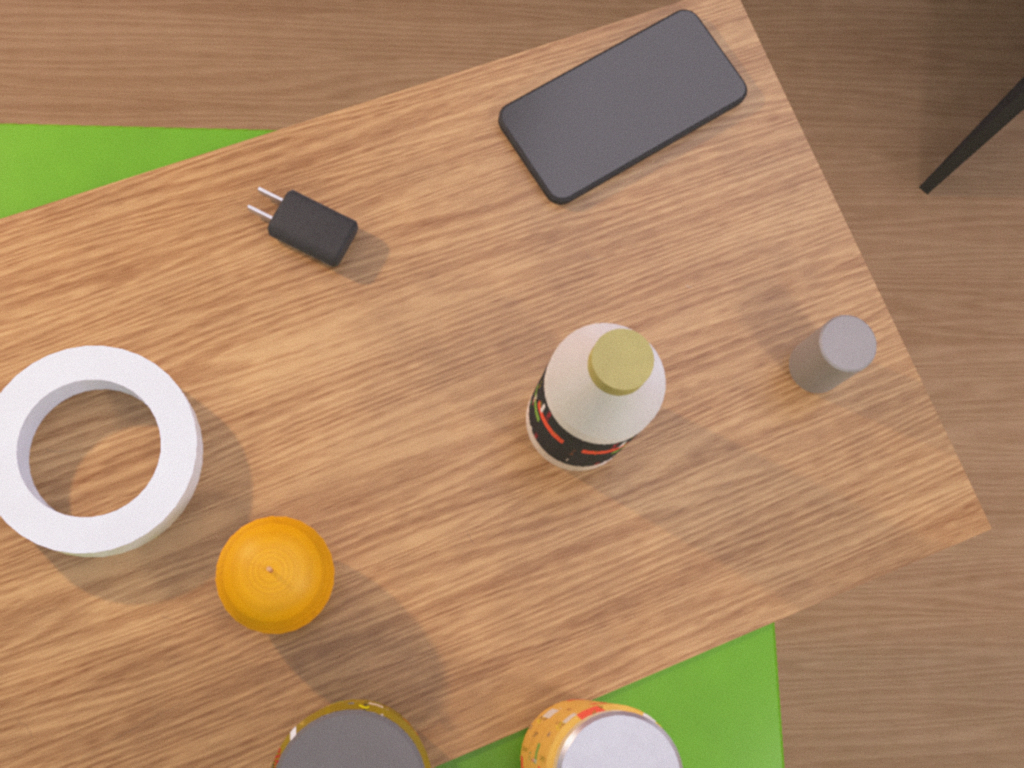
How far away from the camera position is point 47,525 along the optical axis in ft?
2.108

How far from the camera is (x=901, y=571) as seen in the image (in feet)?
4.560

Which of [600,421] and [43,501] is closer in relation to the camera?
[600,421]

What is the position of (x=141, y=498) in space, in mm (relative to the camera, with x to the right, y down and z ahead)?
(-199, 62, 651)

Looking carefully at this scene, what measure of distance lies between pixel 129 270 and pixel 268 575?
210 millimetres

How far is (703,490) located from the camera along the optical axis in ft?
2.321

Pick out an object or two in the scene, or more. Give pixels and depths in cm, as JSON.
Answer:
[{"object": "cylinder", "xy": [832, 354], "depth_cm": 67.6}, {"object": "charger", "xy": [309, 226], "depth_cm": 70.3}]

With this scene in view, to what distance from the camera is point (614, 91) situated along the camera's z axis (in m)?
0.752

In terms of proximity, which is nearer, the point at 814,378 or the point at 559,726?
the point at 559,726

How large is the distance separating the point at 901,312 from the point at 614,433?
0.963 metres

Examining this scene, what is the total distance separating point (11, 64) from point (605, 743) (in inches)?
47.59

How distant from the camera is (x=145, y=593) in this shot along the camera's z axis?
2.174 ft

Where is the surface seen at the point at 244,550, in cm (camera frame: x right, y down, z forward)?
(-13.7, 8.5, 62.1)

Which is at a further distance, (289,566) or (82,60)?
(82,60)

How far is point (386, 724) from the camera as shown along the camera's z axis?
0.567 metres

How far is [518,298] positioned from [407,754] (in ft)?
0.917

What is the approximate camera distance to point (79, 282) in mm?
699

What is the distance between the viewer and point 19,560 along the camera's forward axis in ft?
2.165
